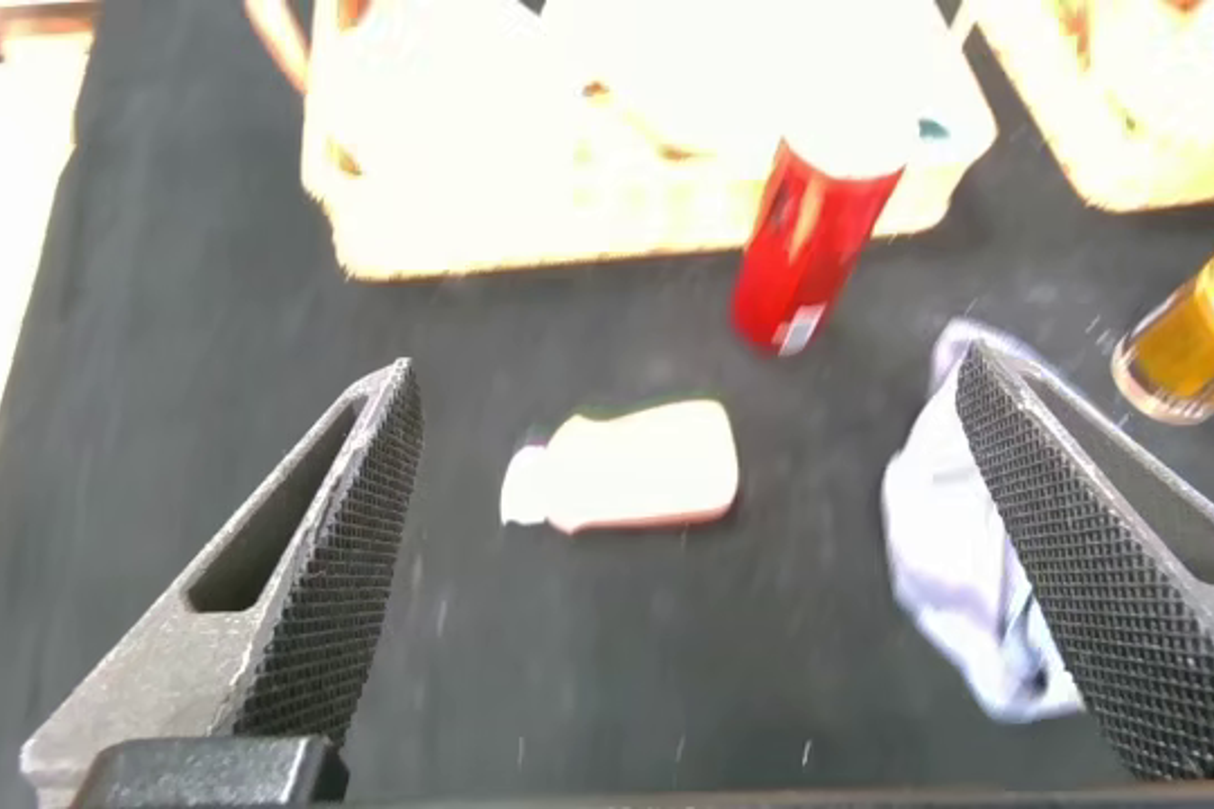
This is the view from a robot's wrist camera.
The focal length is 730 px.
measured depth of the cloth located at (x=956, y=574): 344 mm.
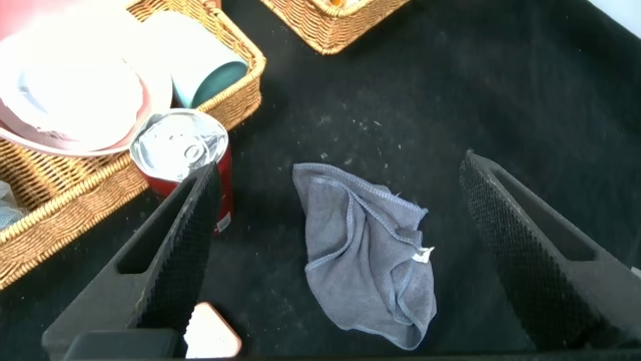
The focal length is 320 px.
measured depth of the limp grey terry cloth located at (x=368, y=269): 307 mm.
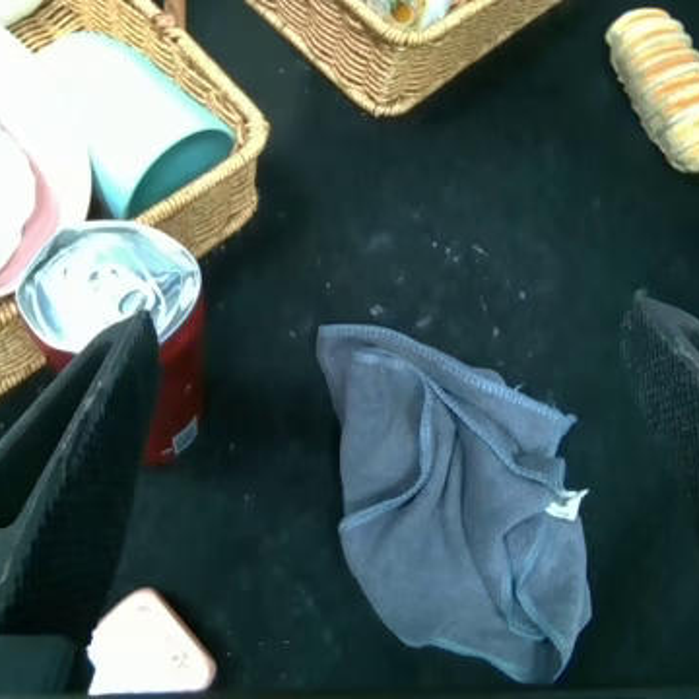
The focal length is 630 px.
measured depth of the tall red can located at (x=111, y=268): 207 mm.
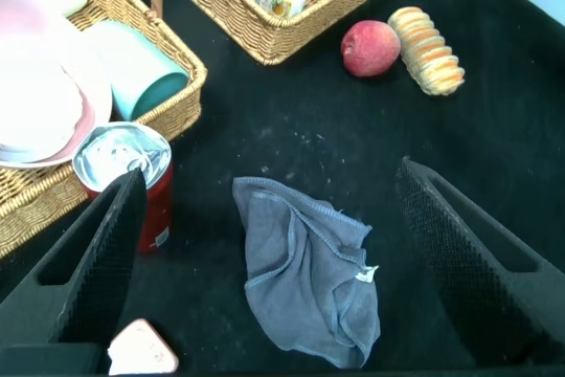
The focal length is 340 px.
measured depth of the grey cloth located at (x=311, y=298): 305 mm.
